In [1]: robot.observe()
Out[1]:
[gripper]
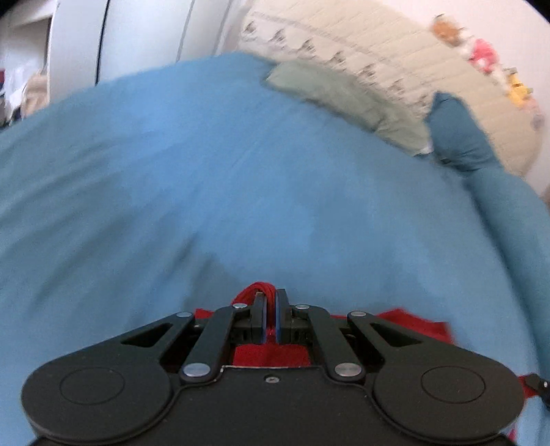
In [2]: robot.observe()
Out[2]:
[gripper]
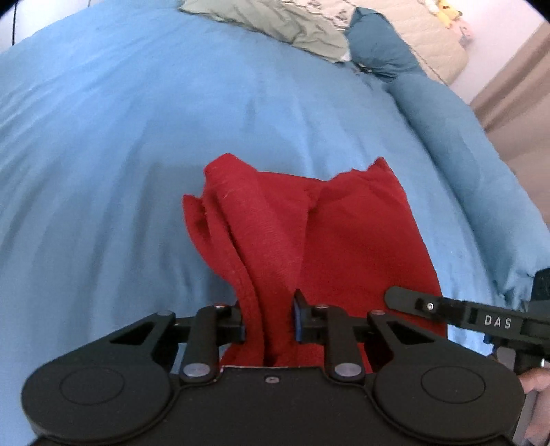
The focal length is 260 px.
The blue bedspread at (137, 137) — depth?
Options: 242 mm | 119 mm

242 mm

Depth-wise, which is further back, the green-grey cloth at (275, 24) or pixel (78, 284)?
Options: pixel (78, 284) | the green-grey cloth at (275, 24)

the green-grey cloth at (275, 24)

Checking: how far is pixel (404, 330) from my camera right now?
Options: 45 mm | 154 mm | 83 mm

83 mm

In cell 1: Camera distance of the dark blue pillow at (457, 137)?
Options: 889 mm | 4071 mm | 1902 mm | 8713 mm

889 mm

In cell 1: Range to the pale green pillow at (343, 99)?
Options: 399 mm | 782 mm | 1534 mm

782 mm

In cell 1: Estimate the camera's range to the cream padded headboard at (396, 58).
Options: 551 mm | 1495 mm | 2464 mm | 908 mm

908 mm

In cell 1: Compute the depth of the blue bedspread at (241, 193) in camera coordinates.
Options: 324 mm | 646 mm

324 mm

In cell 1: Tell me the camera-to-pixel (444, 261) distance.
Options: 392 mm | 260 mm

392 mm

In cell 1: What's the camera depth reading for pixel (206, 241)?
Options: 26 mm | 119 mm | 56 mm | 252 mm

252 mm

